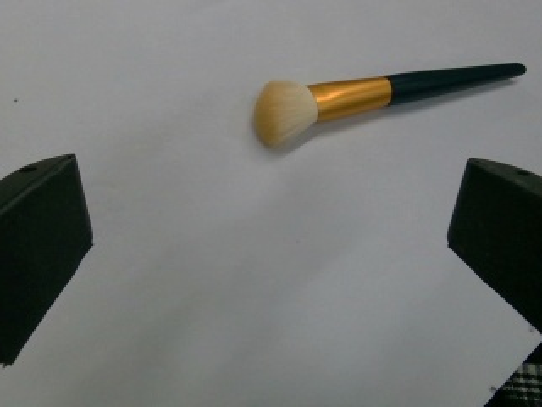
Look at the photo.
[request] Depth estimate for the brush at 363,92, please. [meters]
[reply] around 0.204 meters
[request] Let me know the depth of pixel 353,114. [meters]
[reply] around 0.206 meters
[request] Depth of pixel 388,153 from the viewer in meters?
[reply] around 0.207 meters
